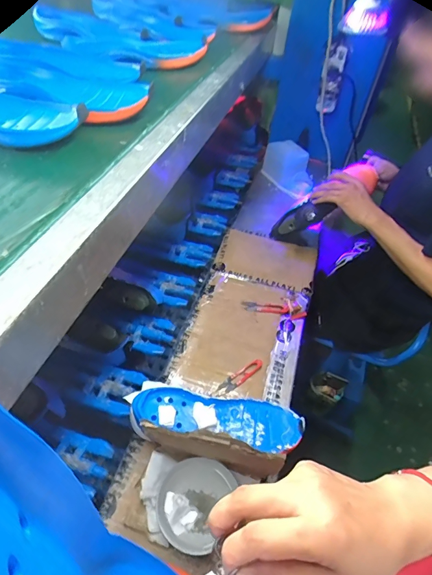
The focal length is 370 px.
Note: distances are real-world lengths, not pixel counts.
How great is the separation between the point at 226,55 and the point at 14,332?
0.801 meters

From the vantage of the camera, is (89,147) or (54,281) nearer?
(54,281)

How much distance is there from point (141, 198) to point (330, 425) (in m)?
1.053

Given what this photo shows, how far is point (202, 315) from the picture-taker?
769 mm

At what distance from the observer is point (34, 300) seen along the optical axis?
0.307 meters

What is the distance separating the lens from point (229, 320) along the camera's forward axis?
765mm

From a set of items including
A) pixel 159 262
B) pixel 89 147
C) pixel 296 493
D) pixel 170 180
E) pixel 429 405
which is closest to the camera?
pixel 296 493

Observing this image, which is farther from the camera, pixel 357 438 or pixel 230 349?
pixel 357 438

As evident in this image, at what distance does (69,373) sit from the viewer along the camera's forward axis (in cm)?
68.7

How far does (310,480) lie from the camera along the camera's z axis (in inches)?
9.54

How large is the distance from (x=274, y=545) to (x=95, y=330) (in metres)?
0.513

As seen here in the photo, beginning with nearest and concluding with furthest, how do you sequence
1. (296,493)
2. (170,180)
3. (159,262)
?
(296,493) < (170,180) < (159,262)

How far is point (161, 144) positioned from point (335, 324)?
0.667m

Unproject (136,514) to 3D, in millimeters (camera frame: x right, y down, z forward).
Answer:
(-112, 320, 517)

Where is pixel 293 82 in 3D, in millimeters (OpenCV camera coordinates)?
(242, -641, 1147)

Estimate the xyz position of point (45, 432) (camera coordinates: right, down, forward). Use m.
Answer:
(-0.284, 0.241, 0.612)

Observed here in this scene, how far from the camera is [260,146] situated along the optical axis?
4.535 feet

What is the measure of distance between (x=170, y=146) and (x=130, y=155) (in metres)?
0.073

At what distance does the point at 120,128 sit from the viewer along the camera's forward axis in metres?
0.540

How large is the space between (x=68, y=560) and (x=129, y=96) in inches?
22.02

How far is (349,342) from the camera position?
993 millimetres

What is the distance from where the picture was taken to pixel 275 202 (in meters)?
1.120

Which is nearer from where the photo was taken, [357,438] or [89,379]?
[89,379]
